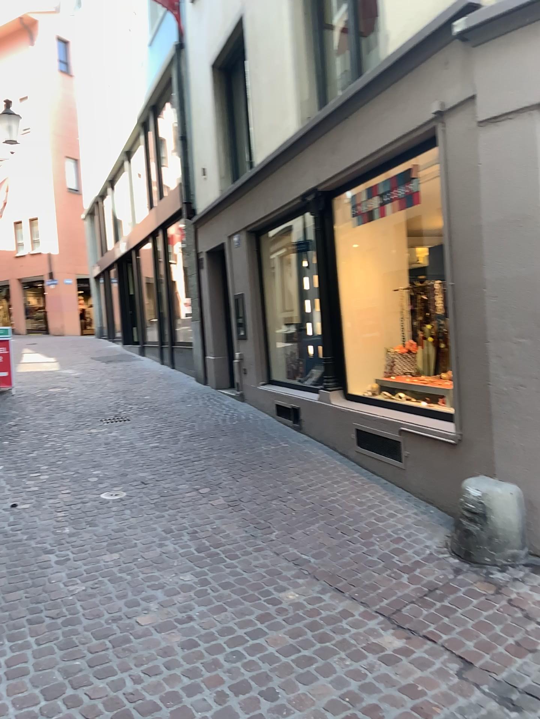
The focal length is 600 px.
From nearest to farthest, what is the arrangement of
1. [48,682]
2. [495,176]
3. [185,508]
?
[48,682]
[495,176]
[185,508]

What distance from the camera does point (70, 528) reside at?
4.25m

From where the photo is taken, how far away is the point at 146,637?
290 centimetres

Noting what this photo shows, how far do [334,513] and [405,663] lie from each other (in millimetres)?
1746

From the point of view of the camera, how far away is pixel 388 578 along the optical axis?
3.45m

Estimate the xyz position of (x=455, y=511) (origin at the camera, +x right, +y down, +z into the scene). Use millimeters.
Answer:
(1224, 1021, 3973)

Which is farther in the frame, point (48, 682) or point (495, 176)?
point (495, 176)

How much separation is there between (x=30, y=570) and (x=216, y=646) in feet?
4.70

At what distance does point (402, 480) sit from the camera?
4.86 m

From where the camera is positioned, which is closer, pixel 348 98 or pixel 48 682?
pixel 48 682

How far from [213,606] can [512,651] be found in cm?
148

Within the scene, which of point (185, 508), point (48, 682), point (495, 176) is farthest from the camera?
point (185, 508)

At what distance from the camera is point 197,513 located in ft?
14.9

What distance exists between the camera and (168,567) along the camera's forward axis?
364 cm

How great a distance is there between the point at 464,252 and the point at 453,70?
115cm

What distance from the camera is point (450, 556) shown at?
3652 millimetres

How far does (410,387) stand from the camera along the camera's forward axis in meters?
4.87

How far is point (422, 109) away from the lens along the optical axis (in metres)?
4.10

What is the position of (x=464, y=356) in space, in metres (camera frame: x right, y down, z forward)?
(1.28, 0.00, 3.96)

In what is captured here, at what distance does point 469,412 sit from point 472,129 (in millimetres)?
1787

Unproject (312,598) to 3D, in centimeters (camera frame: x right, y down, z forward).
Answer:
(22, 132, 327)

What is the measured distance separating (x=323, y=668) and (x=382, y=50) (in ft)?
13.7
